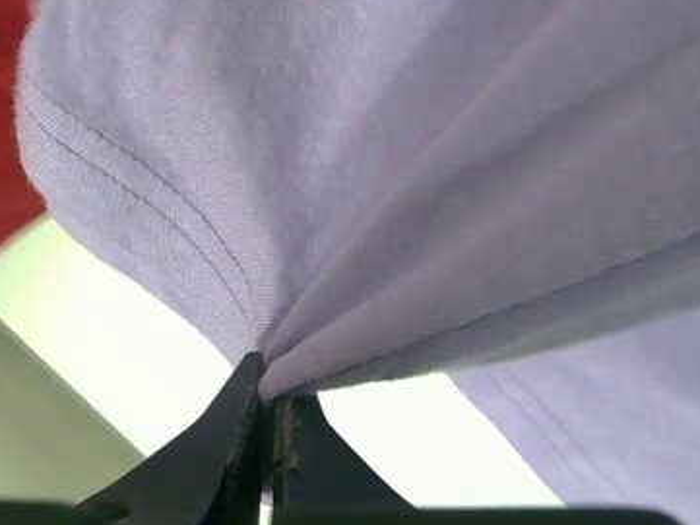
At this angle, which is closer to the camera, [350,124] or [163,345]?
[350,124]

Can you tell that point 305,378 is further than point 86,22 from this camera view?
No

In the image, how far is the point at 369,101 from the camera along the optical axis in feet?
0.50

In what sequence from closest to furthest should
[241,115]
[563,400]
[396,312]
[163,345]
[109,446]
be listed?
1. [396,312]
2. [241,115]
3. [563,400]
4. [163,345]
5. [109,446]

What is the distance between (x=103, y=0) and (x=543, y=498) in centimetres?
19.9

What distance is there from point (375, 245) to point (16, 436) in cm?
30.4

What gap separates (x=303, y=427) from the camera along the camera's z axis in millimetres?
101

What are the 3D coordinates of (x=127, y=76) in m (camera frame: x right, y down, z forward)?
(-0.045, -0.037, 0.150)

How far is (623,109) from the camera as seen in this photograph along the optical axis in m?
0.14

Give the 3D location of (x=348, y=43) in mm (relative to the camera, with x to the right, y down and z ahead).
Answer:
(-1, -43, 150)

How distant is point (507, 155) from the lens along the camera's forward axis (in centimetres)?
14.0

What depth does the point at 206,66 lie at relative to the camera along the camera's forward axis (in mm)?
150

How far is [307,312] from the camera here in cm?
14.0

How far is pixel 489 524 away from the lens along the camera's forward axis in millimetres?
34

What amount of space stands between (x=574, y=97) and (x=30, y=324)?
268 millimetres

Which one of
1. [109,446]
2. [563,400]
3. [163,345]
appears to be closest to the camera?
[563,400]

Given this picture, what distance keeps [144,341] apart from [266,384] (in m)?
0.19

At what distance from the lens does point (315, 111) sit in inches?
6.09

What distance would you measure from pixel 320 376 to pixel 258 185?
0.05 m

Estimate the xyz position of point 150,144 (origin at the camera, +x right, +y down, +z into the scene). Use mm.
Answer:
(-41, -24, 155)

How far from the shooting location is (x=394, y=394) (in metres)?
0.25

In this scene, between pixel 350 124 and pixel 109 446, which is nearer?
pixel 350 124
